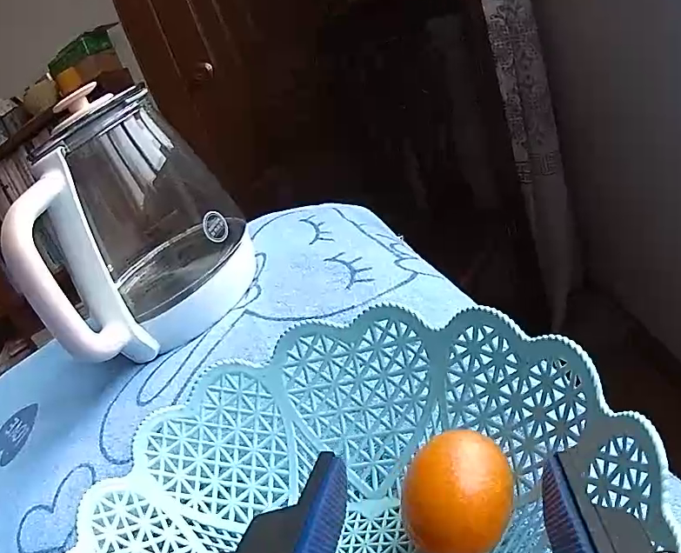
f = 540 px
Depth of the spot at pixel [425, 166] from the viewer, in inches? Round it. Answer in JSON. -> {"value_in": 54}
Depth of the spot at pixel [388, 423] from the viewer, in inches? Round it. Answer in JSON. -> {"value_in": 8}
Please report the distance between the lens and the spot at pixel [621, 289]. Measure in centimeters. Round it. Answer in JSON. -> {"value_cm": 103}
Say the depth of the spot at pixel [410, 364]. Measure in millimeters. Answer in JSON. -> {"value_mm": 213}
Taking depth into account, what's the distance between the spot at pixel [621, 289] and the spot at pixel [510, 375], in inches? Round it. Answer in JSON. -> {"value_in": 40}
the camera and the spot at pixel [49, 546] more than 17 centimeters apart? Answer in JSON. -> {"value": true}
